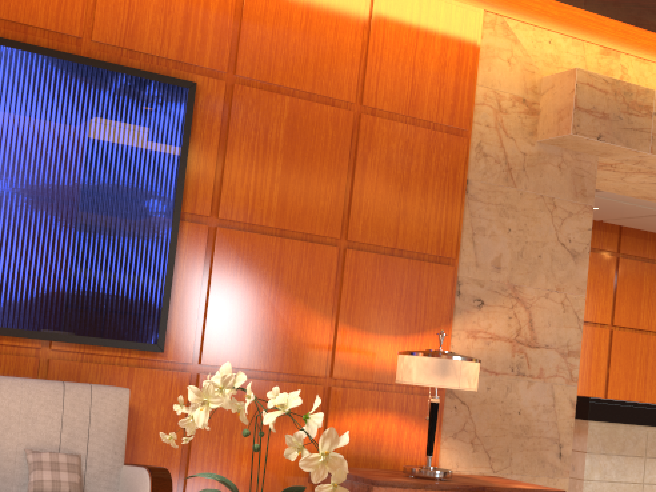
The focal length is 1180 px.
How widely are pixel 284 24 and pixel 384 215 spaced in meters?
1.24

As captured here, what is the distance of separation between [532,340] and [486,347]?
365 millimetres

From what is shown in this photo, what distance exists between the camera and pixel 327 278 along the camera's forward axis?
6.78 metres

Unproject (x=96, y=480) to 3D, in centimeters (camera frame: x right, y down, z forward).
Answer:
(-111, 114, 579)

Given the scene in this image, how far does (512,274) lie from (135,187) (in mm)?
2514

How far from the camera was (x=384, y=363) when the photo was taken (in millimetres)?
6923

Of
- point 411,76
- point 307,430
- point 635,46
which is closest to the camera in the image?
point 307,430

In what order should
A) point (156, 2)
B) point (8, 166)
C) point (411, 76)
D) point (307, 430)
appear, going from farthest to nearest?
point (411, 76) → point (156, 2) → point (8, 166) → point (307, 430)

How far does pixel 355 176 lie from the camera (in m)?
6.90

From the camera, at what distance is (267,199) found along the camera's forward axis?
663cm

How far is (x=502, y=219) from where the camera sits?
7409 mm

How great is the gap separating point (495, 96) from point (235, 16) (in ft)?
5.86

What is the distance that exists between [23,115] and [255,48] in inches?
53.3

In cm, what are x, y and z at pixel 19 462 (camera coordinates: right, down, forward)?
(-144, 101, 564)

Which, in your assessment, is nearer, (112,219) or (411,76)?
(112,219)

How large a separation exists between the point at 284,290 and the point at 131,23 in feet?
5.41

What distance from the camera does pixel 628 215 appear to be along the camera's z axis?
11.2 meters

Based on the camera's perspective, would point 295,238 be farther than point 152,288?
Yes

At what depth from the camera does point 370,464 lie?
685 cm

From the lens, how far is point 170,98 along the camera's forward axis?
250 inches

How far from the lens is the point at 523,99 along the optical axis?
7530 millimetres

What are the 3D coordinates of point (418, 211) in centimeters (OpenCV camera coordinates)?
(54, -21, 708)
